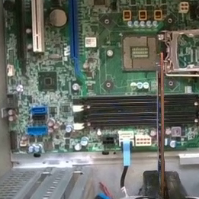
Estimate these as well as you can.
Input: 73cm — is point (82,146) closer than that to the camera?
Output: Yes
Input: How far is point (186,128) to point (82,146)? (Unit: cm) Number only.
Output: 12.7
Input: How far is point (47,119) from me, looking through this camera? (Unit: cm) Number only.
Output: 37.2
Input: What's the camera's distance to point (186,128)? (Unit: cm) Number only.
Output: 35.8
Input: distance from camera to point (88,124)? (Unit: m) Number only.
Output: 0.363
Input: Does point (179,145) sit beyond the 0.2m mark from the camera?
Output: Yes
